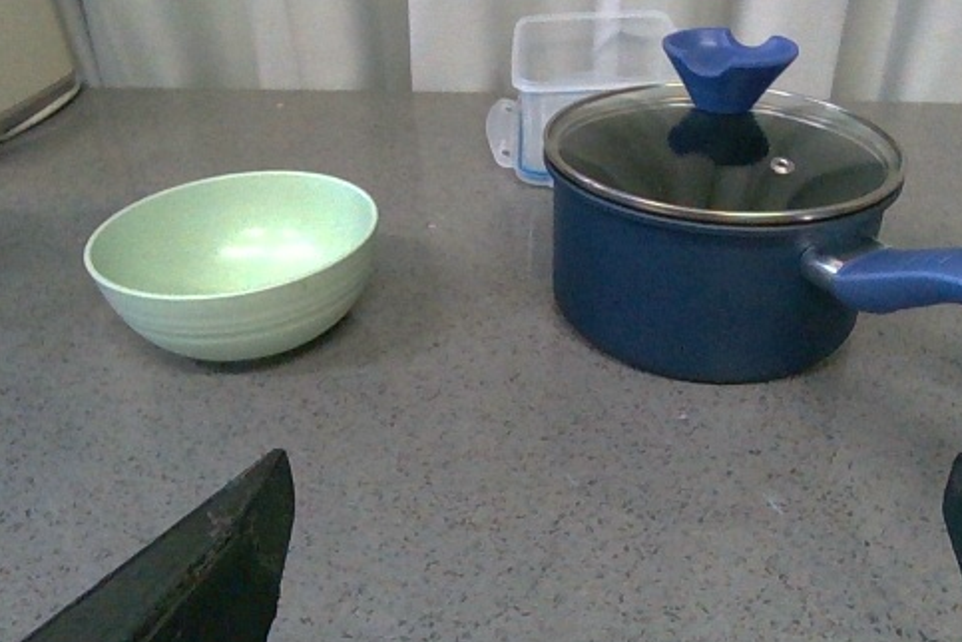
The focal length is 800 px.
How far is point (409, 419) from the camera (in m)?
0.344
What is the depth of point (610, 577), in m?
0.272
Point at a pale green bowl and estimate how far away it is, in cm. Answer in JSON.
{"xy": [234, 262], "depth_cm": 43.1}
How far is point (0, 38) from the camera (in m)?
0.631
